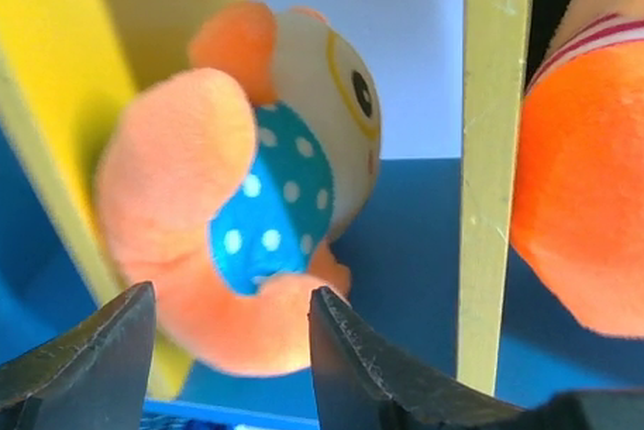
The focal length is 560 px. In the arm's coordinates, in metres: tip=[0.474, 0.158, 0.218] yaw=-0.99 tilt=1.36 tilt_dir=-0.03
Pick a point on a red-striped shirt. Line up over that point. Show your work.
Red-striped shirt: at (612, 196)
Spot straight below the gripper: left of the picture
Error right in the picture ≈ 0.023 m
Error up in the picture ≈ 0.027 m
Picture right, in the arm's axes = (cos(yaw), sin(yaw)) = (cos(-0.99), sin(-0.99)) = (0.549, -0.836)
Picture up, in the arm's axes = (-sin(yaw), cos(yaw)) = (0.836, 0.549)
Move = error right * picture right + error up * picture up = 0.023 * (0.549, -0.836) + 0.027 * (0.836, 0.549) = (0.035, -0.004) m
New position = tip + move = (0.474, 0.158) + (0.035, -0.004) = (0.509, 0.154) m
Distance to move = sqrt(0.035^2 + (-0.004)^2) = 0.035 m
Lined up to begin with (within 0.02 m)? 0.035 >= 0.02, so no
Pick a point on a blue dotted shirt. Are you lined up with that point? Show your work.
Blue dotted shirt: at (238, 226)
Spot straight below the gripper: left of the picture
Error right in the picture ≈ 0.030 m
Error up in the picture ≈ 0.021 m
Picture right, in the arm's axes = (cos(yaw), sin(yaw)) = (cos(-0.99), sin(-0.99)) = (0.549, -0.836)
Picture up, in the arm's axes = (-sin(yaw), cos(yaw)) = (0.836, 0.549)
Move = error right * picture right + error up * picture up = 0.030 * (0.549, -0.836) + 0.021 * (0.836, 0.549) = (0.034, -0.014) m
New position = tip + move = (0.474, 0.158) + (0.034, -0.014) = (0.508, 0.144) m
Distance to move = sqrt(0.034^2 + (-0.014)^2) = 0.037 m
Lined up (within 0.02 m)? 0.037 >= 0.02, so no
